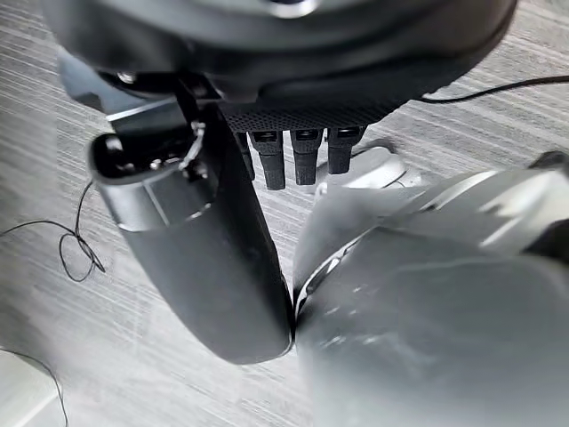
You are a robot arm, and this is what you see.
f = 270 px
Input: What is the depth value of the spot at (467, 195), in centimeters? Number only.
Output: 18.6
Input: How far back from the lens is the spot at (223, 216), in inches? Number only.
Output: 2.4
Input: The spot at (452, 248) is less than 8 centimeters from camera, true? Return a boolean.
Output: False
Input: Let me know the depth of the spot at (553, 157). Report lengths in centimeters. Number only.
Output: 49.9
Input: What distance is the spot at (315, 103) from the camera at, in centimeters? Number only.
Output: 6.6
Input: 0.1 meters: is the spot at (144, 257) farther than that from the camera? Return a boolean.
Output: False
